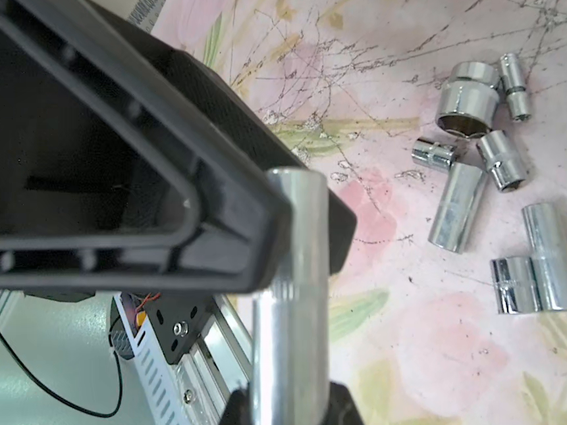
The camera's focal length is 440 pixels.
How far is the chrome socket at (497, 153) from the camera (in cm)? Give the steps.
Actual size ≈ 3.1 cm
Edges: (487, 134), (517, 187)
Apparent size = √((517 − 487)² + (187 − 134)²) = 61 px
Depth = focal length × actual size / apparent size = 440 × 3.1 / 61 = 22.4 cm
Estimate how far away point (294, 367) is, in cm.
7.9
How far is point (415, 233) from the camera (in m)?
0.28
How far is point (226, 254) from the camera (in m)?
0.07
